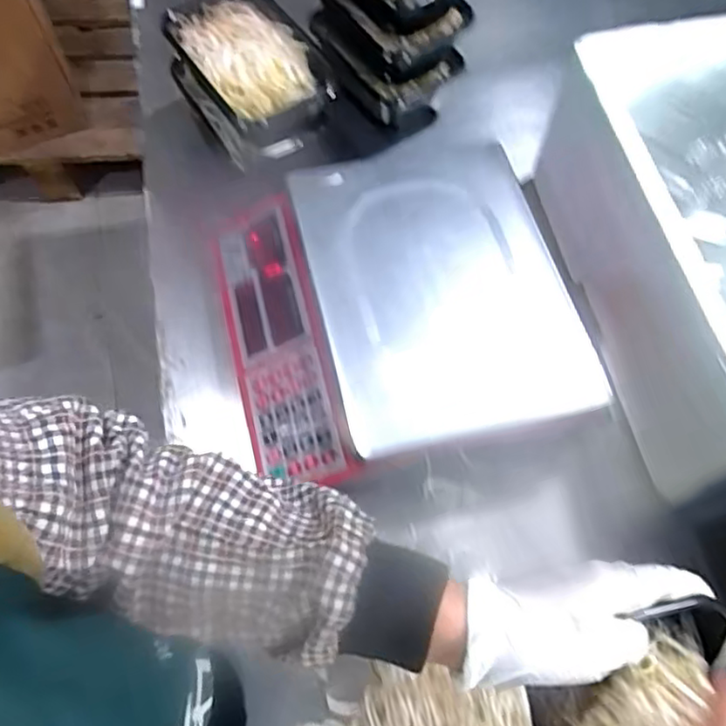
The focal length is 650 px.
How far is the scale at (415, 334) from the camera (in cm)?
60.0
